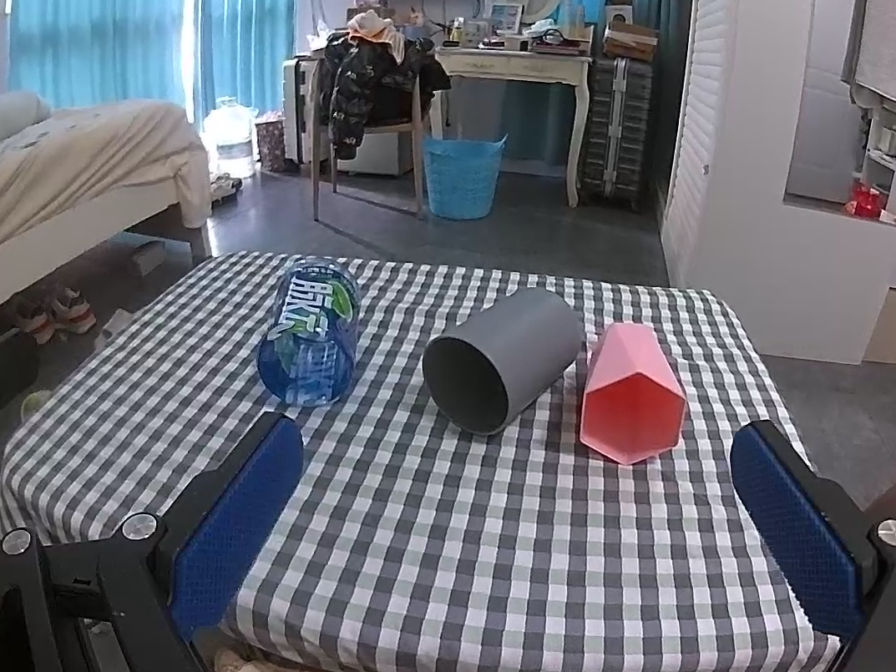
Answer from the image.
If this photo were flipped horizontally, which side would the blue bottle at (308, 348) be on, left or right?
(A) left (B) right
B
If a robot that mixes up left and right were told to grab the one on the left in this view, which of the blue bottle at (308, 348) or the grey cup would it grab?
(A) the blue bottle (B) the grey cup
B
